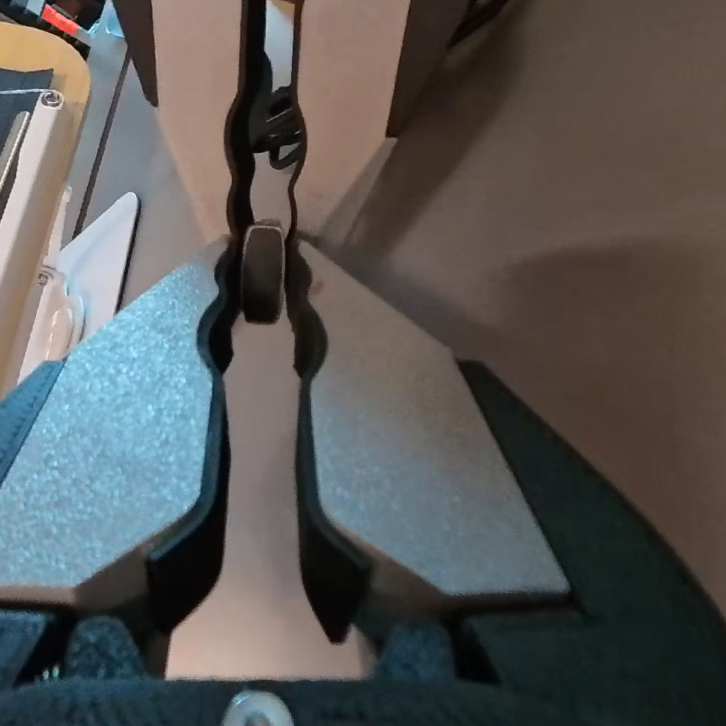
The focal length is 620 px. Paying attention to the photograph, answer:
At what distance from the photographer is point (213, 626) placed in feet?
0.772

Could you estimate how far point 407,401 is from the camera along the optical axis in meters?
0.091

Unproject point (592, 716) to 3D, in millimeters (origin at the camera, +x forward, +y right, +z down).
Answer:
(62, 19, 30)

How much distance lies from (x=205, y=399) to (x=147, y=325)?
0.020 meters

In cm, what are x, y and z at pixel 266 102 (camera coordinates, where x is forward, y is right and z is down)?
(20.2, -3.5, -9.0)

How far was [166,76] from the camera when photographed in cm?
14.9

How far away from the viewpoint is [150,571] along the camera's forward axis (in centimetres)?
6.7

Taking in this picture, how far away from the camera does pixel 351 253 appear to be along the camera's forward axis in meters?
0.244

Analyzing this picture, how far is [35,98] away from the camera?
0.338 metres

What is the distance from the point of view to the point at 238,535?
0.241 metres

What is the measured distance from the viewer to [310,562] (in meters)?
0.078

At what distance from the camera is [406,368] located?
9.7 cm

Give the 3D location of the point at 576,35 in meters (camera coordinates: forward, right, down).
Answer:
(0.199, 0.065, -0.104)
